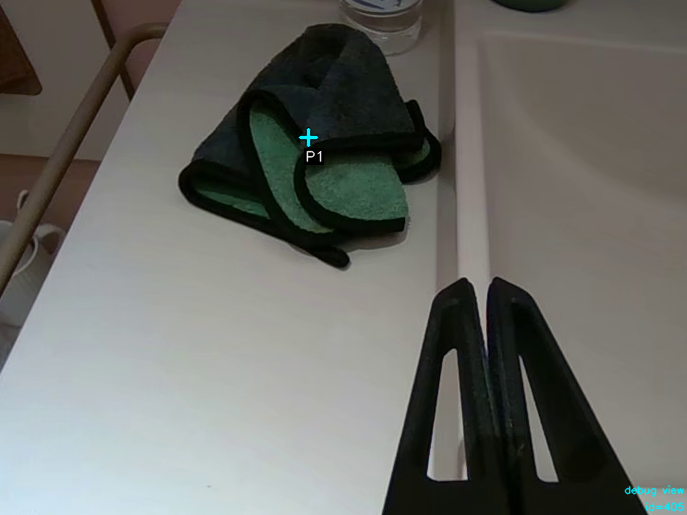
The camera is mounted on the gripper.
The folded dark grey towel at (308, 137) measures 13.0 centimetres across.
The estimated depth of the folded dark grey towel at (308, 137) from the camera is 34.5 centimetres.
